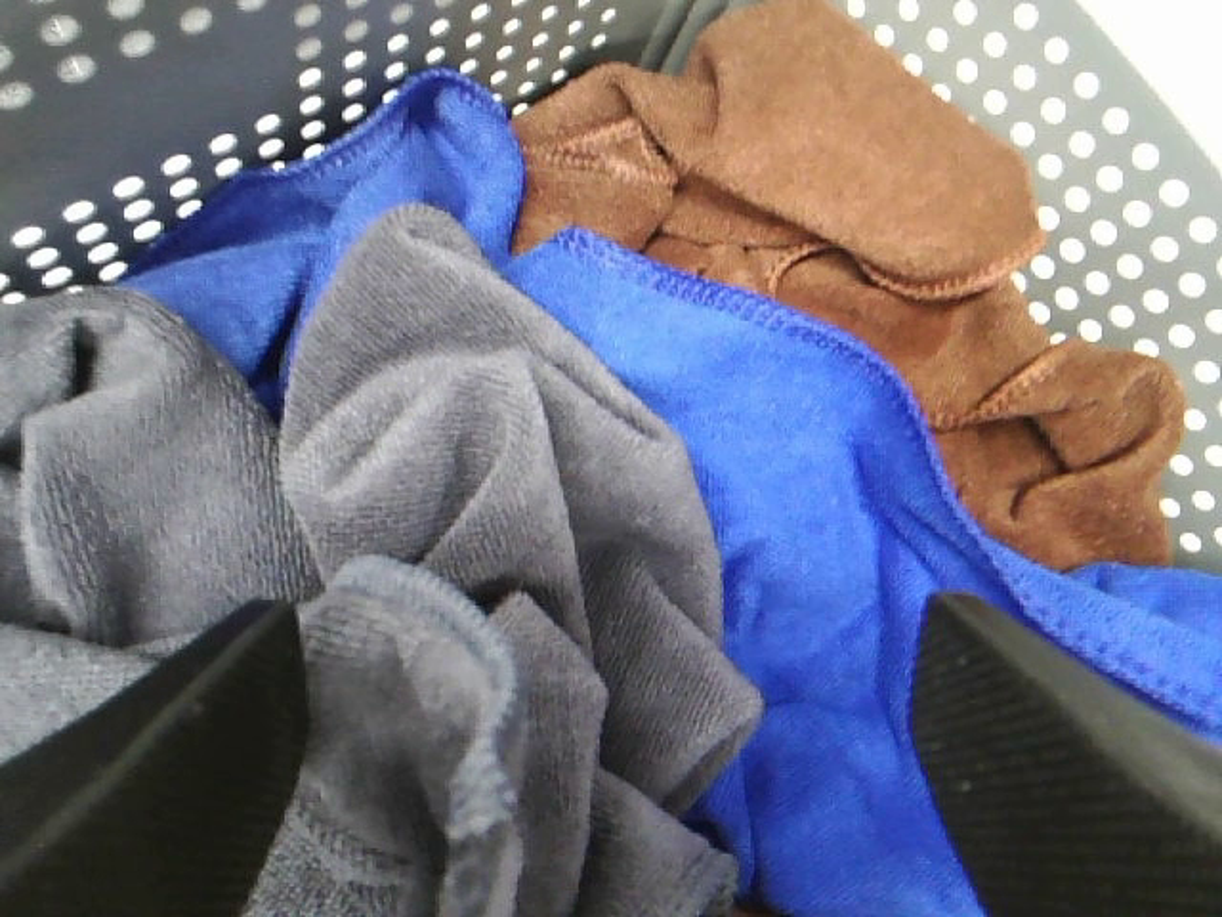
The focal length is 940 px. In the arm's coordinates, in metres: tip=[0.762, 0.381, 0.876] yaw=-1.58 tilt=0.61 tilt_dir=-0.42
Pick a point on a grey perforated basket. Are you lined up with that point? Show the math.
Grey perforated basket: pixel (138, 104)
Going straight down, the gripper lands at: (522, 643)
Error right in the image ≈ -0.072 m
Error up in the image ≈ 0.092 m
Image right, in the arm's axes = (cos(yaw), sin(yaw)) = (cos(-1.58), sin(-1.58)) = (-0.009, -1.000)
Image up, in the arm's axes = (-sin(yaw), cos(yaw)) = (1.000, -0.009)
Move = error right × image right + error up × image up = -0.072 × (-0.009, -1.000) + 0.092 × (1.000, -0.009) = (0.093, 0.071) m
Goal = tip + move = (0.762, 0.381) + (0.093, 0.071) = (0.855, 0.452) m
Length of the move = √(0.093² + 0.071²) = 0.117 m
Lined up (within 0.02 m)? 0.117 ≥ 0.02, so no
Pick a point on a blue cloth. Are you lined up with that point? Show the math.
Blue cloth: pixel (842, 524)
Going straight down, the gripper lands at: (522, 643)
Error right in the image ≈ 0.089 m
Error up in the image ≈ 0.028 m
Image right, in the arm's axes = (cos(yaw), sin(yaw)) = (cos(-1.58), sin(-1.58)) = (-0.009, -1.000)
Image up, in the arm's axes = (-sin(yaw), cos(yaw)) = (1.000, -0.009)
Move = error right × image right + error up × image up = 0.089 × (-0.009, -1.000) + 0.028 × (1.000, -0.009) = (0.027, -0.089) m
Goal = tip + move = (0.762, 0.381) + (0.027, -0.089) = (0.789, 0.292) m
Length of the move = √(0.027² + (-0.089)²) = 0.093 m
Lined up (within 0.02 m)? 0.093 ≥ 0.02, so no
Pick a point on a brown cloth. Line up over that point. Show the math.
Brown cloth: pixel (799, 172)
Going straight down, the gripper lands at: (522, 643)
Error right in the image ≈ 0.069 m
Error up in the image ≈ 0.112 m
Image right, in the arm's axes = (cos(yaw), sin(yaw)) = (cos(-1.58), sin(-1.58)) = (-0.009, -1.000)
Image up, in the arm's axes = (-sin(yaw), cos(yaw)) = (1.000, -0.009)
Move = error right × image right + error up × image up = 0.069 × (-0.009, -1.000) + 0.112 × (1.000, -0.009) = (0.111, -0.070) m
Goal = tip + move = (0.762, 0.381) + (0.111, -0.070) = (0.873, 0.311) m
Length of the move = √(0.111² + (-0.070)²) = 0.131 m
Already lined up (within 0.02 m)? 0.131 ≥ 0.02, so no
